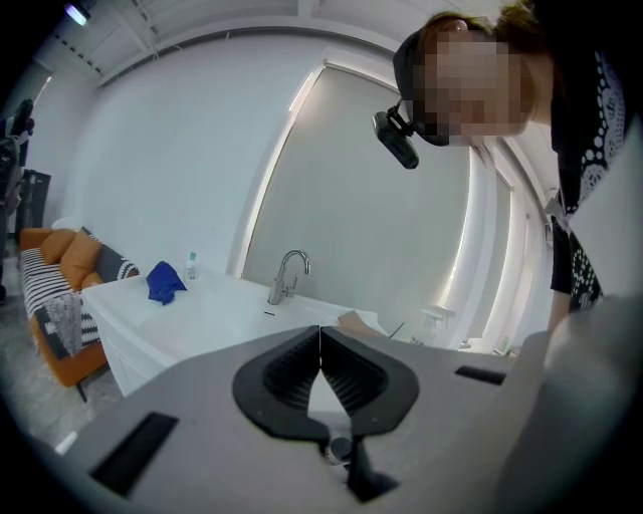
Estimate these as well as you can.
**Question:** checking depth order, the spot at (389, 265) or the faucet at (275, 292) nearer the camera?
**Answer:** faucet at (275, 292)

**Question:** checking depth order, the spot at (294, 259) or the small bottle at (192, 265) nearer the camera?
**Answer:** small bottle at (192, 265)

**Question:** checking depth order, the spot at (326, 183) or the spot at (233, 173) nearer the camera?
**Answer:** spot at (233, 173)

